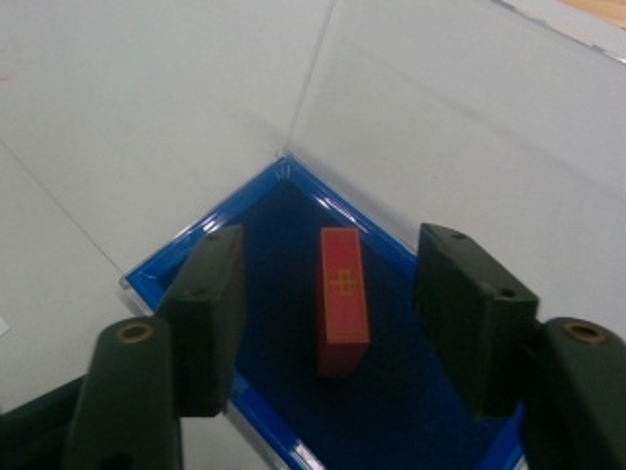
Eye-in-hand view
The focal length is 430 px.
From the viewpoint of this photo, the spot at column 441, row 445 is 13.1 cm away.
From the look of it, the red block at column 343, row 331 is 10.5 cm from the camera.
The spot at column 180, row 308 has a depth from the camera of 6.9 cm.
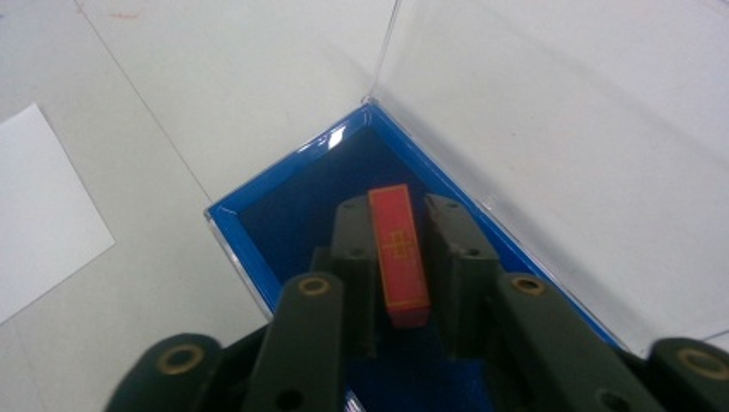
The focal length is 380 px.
From the viewpoint of this photo, the open blue box at column 258, row 224 is 14.4 cm away.
From the look of it, the spot at column 664, row 30 is 18.6 cm from the camera.
The spot at column 509, row 162 has a depth from the camera of 16.4 cm.
